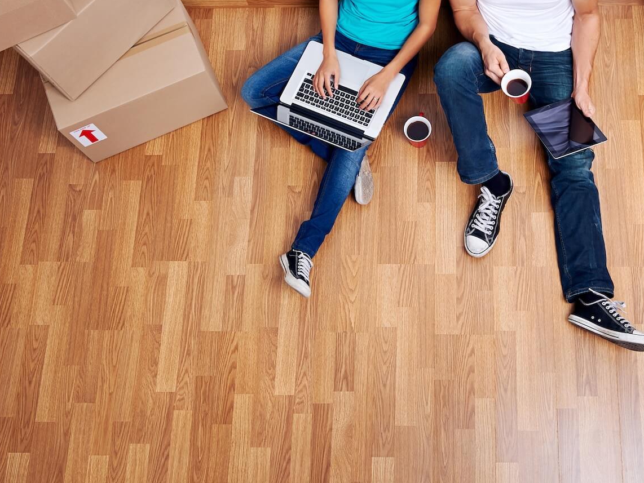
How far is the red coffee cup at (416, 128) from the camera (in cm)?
204.9
